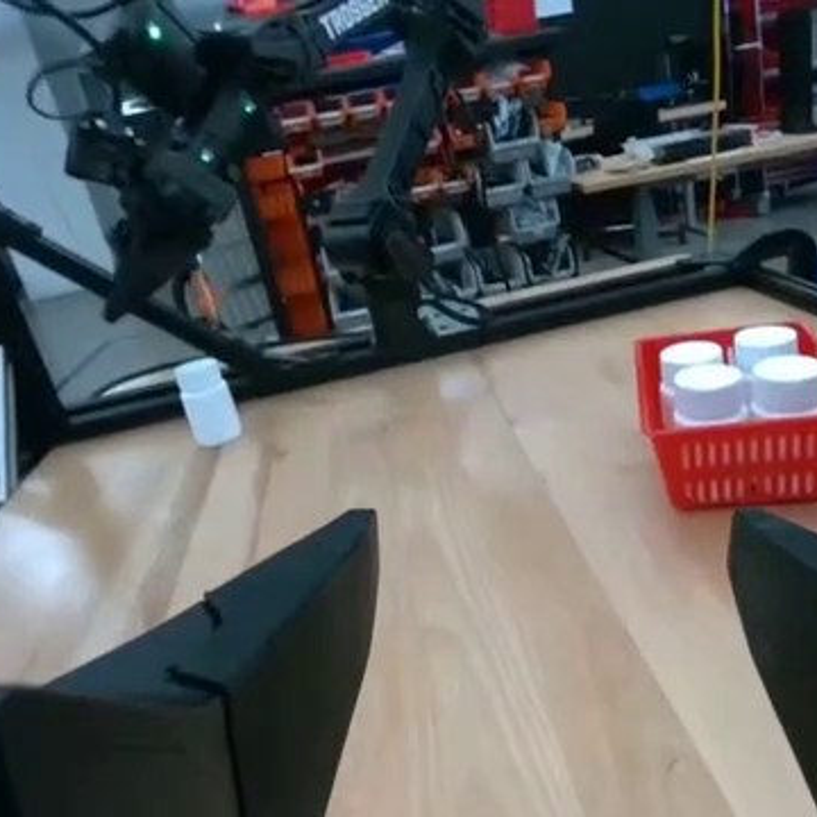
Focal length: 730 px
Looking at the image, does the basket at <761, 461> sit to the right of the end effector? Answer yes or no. yes
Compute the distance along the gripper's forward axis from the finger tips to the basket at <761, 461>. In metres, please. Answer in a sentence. The axial distance from the jaws to the basket at <761, 461> is 0.262 metres.
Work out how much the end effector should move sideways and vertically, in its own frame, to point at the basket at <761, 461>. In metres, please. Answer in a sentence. It's 0.140 metres to the right and 0.106 metres down in the gripper's frame.
